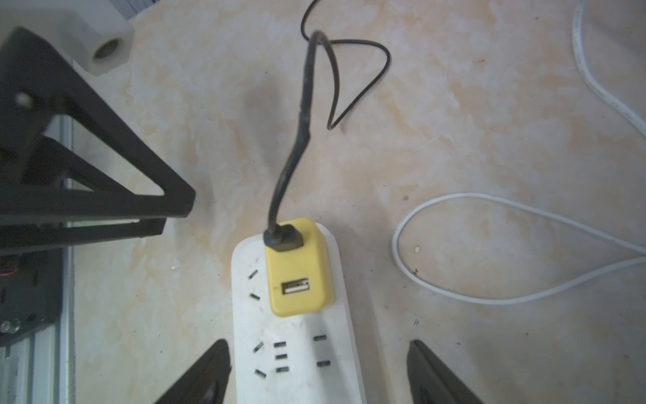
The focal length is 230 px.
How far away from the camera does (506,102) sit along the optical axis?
168mm

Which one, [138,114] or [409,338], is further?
[138,114]

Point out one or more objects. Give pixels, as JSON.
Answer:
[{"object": "black cable", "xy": [305, 116]}]

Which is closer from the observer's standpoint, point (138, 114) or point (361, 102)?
point (361, 102)

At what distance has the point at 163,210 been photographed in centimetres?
10.5

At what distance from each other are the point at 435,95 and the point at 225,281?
21.9 cm

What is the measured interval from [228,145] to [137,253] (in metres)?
0.126

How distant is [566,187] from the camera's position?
14.5 cm

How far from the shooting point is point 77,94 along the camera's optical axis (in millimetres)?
85

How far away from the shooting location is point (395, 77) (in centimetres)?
19.6

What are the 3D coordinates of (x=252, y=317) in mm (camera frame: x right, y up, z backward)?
(-42, -64, -144)

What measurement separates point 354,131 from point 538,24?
0.530 ft

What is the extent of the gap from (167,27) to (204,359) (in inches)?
14.81

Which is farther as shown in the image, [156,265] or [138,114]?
[138,114]

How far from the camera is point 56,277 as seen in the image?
0.213m

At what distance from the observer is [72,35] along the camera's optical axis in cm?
11.5

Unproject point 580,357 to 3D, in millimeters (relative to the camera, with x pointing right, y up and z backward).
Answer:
(143, -75, -123)

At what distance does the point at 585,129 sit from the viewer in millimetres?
151
